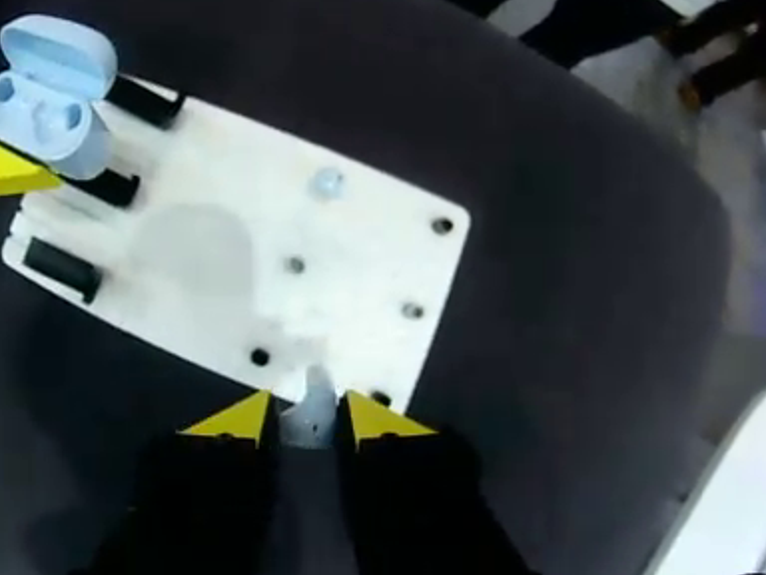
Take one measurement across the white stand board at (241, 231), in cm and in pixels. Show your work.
Real size ≈ 15.6 cm
Endpoints: (193, 359), (280, 132)
Apparent size = √((280 − 193)² + (359 − 132)²) = 243 px
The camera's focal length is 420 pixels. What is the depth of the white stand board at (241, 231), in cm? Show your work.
Distance from the camera = focal length × real size ÷ apparent size = 420 × 15.6 ÷ 243 = 27.0 cm
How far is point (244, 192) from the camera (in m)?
0.262
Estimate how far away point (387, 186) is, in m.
0.273
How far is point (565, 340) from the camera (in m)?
0.280
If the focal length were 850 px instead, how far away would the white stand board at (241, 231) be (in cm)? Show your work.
Distance from the camera = focal length × real size ÷ apparent size = 850 × 15.6 ÷ 243 = 54.6 cm
